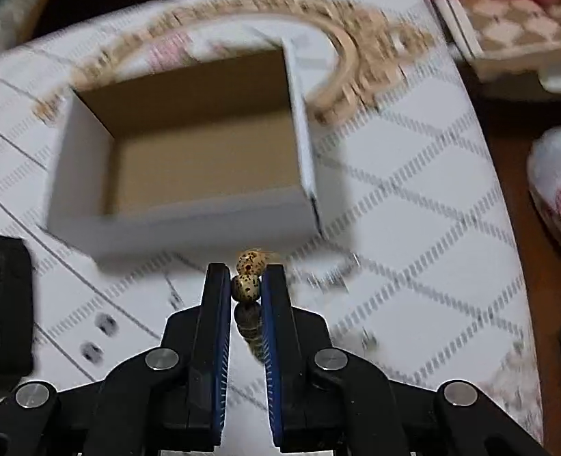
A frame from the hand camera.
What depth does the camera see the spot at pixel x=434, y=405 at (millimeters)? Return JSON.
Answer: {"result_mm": 70}
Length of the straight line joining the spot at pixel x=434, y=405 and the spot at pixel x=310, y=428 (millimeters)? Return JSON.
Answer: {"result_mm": 23}
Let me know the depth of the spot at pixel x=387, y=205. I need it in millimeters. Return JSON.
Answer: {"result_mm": 291}
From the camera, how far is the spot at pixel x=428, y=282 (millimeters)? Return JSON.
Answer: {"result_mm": 267}
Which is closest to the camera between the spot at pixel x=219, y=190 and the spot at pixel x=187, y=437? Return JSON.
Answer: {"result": "spot at pixel x=187, y=437"}
